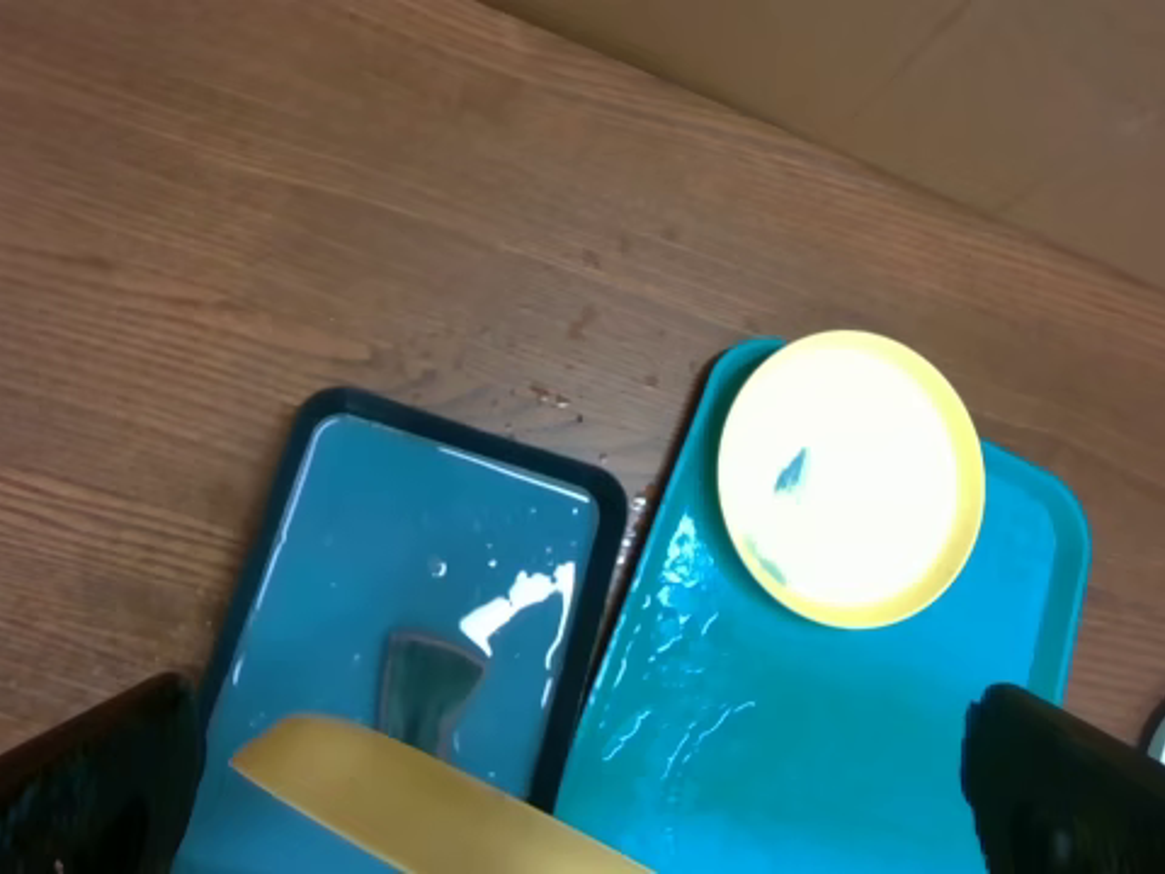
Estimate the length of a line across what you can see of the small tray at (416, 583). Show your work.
Actual size ~ 19.8 cm
Edge pixels: (221, 619), (574, 715)
Size in the image = sqrt((574 - 221)**2 + (715 - 619)**2) = 366 px
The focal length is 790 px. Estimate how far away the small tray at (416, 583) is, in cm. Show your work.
Distance from the camera = focal length * actual size / size in the image = 790 * 19.8 / 366 = 42.7 cm
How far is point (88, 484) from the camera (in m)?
0.41
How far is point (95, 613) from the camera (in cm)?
40.2
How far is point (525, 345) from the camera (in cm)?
48.9
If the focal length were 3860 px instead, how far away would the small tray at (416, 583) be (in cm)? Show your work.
Distance from the camera = focal length * actual size / size in the image = 3860 * 19.8 / 366 = 208.8 cm
